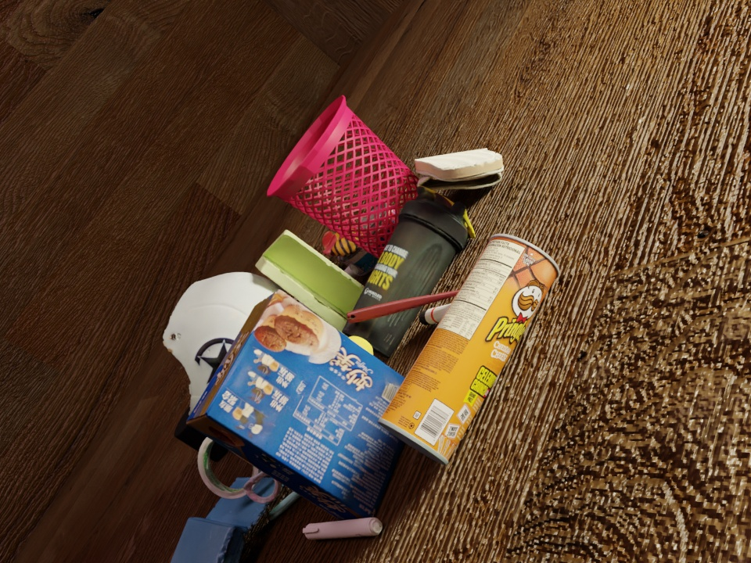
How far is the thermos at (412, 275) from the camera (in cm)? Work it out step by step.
Edge pixels: (450, 200), (358, 336)
True span across the view ≈ 21.3 cm
Apparent span = √((450 - 358)² + (336 - 200)²) = 164 px
Focal length ≈ 720 px
Distance from the camera = focal length × true span / apparent span = 720 × 21.3 / 164 = 93.5 cm
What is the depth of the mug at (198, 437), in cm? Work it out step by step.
Edge pixels: (178, 421), (219, 461)
True span across the view ≈ 10.0 cm
Apparent span = √((219 - 178)² + (461 - 421)²) = 57 px
Distance from the camera = focal length × true span / apparent span = 720 × 10.0 / 57 = 126.3 cm
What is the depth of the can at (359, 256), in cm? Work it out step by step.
Edge pixels: (398, 209), (358, 280)
True span across the view ≈ 14.0 cm
Apparent span = √((398 - 358)² + (280 - 209)²) = 81 px
Distance from the camera = focal length × true span / apparent span = 720 × 14.0 / 81 = 124.4 cm
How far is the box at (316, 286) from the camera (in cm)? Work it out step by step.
Edge pixels: (268, 246), (352, 308)
True span across the view ≈ 15.2 cm
Apparent span = √((352 - 268)² + (308 - 246)²) = 104 px
Distance from the camera = focal length × true span / apparent span = 720 × 15.2 / 104 = 105.2 cm
